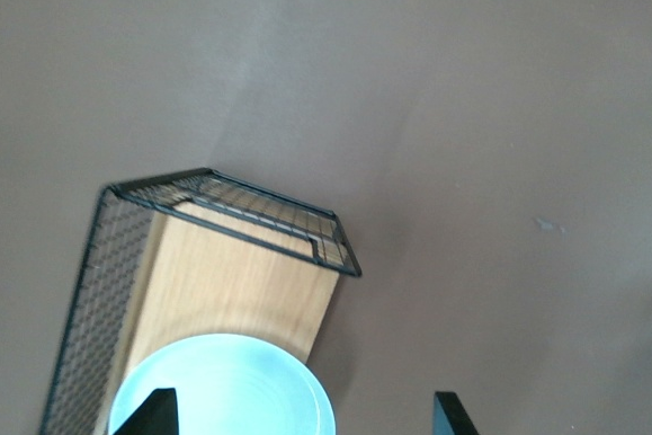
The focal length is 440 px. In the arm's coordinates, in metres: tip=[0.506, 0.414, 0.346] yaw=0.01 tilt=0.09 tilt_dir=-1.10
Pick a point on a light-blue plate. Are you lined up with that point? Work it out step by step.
Light-blue plate: at (257, 422)
Spot straight below the gripper: (312, 270)
Gap right in the picture ≈ -0.050 m
Gap up in the picture ≈ -0.133 m
Picture right, in the arm's axes = (cos(yaw), sin(yaw)) = (cos(0.01), sin(0.01)) = (1.000, 0.010)
Picture up, in the arm's axes = (-sin(yaw), cos(yaw)) = (-0.010, 1.000)
Move = gap right × picture right + gap up × picture up = -0.050 × (1.000, 0.010) + (-0.133) × (-0.010, 1.000) = (-0.049, -0.134) m
Goal = tip + move = (0.506, 0.414) + (-0.049, -0.134) = (0.457, 0.280) m
Length of the move = √((-0.049)² + (-0.134)²) = 0.143 m
Lined up (within 0.02 m)? 0.143 ≥ 0.02, so no
